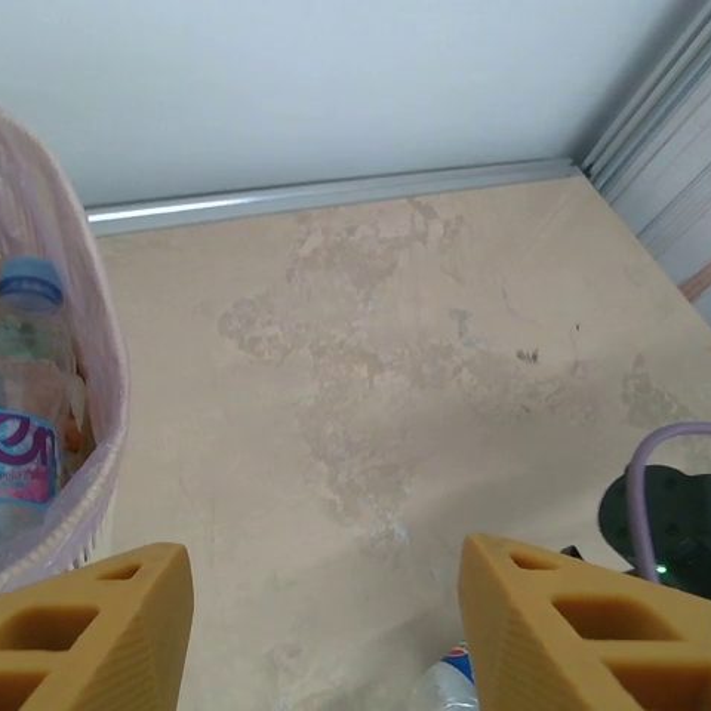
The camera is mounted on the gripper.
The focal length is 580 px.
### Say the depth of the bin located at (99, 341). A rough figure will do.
roughly 238 mm

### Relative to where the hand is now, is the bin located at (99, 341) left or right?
left

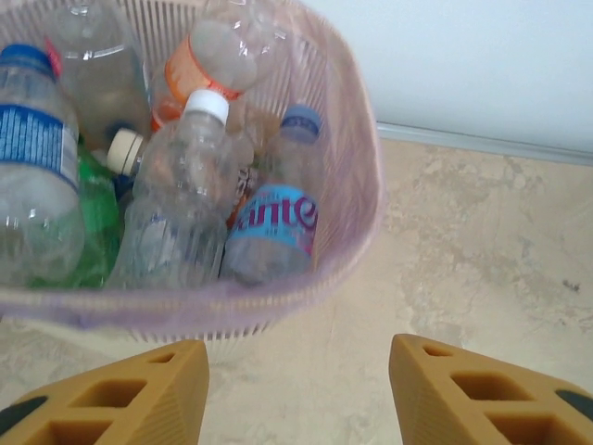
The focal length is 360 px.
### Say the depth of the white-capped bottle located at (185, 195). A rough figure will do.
roughly 213 mm

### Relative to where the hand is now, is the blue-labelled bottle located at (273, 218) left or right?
left

